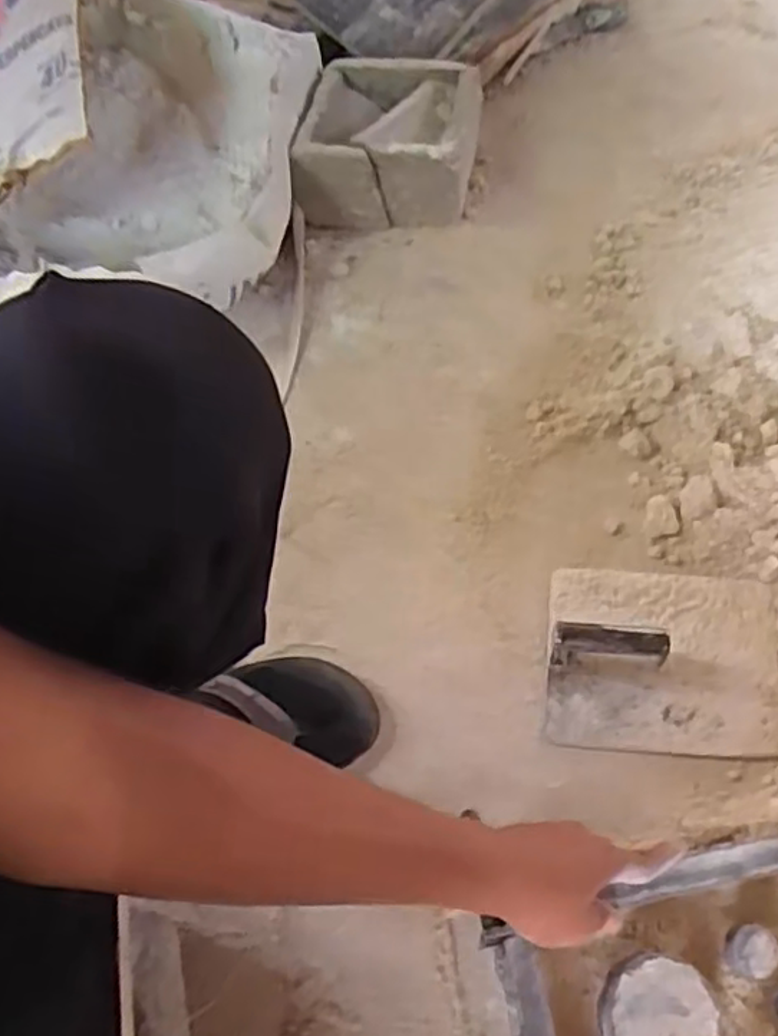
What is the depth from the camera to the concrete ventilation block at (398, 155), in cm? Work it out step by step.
Edge pixels: (292, 144), (478, 144)
Real size across the view ≈ 23.1 cm
Size in pixels = 478 − 292 = 186 px
Focal length ≈ 820 px
Distance = focal length × real size / size in pixels = 820 × 23.1 / 186 = 101.8 cm
